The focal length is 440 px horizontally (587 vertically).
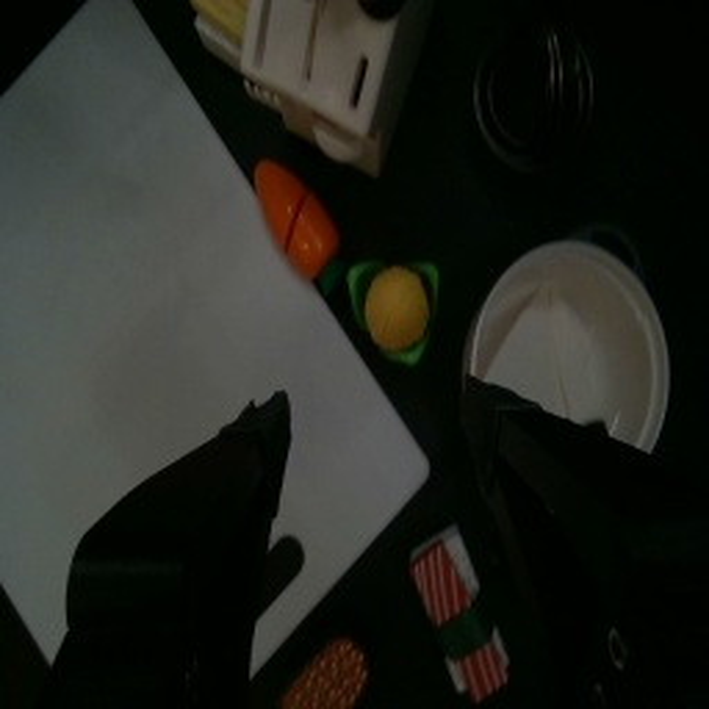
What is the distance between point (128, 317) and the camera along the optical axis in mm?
309

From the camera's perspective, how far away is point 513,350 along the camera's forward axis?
29.8 cm

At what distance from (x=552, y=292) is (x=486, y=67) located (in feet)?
0.397

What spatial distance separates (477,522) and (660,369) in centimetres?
13.5

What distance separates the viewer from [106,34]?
324 mm

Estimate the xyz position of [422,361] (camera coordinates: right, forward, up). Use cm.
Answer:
(4.5, 30.2, -0.5)

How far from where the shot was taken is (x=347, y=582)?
0.293m

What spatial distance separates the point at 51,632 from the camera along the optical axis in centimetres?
29.7

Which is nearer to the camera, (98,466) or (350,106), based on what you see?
(350,106)

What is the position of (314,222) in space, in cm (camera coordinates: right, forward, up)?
(-2.8, 28.5, 6.4)

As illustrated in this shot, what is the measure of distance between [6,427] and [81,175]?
0.146 m

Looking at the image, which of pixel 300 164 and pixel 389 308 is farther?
pixel 300 164

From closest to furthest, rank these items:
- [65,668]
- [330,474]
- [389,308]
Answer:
[65,668] < [389,308] < [330,474]

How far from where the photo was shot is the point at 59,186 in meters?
0.317

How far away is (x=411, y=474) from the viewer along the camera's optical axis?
29.7 cm

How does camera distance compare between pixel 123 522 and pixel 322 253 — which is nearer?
pixel 123 522

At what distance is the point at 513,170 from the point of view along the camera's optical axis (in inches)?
12.12

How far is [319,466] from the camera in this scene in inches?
11.75

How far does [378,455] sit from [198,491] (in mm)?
219

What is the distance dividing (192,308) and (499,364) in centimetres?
21.7

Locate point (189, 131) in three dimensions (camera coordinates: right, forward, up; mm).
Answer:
(-122, 316, 121)

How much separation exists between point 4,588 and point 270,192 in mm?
276

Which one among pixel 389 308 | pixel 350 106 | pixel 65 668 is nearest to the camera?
pixel 65 668
